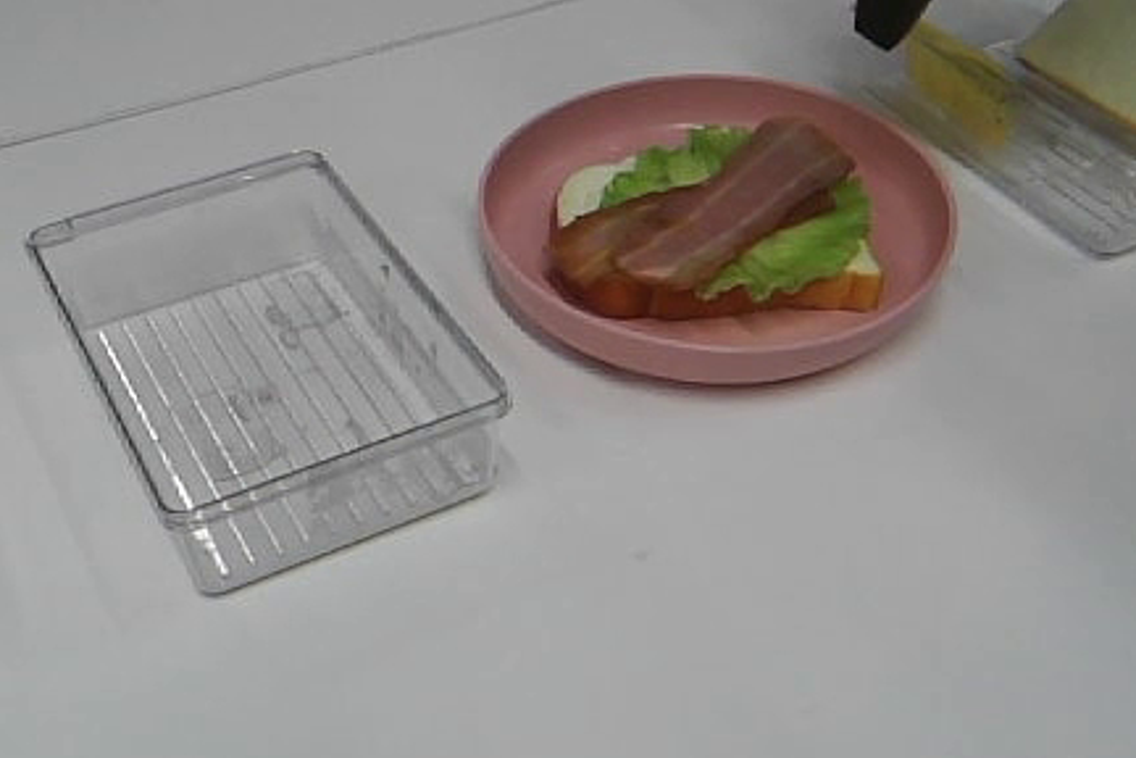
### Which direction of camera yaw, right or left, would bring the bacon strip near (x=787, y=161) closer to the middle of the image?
Right

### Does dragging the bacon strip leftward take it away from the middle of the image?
No

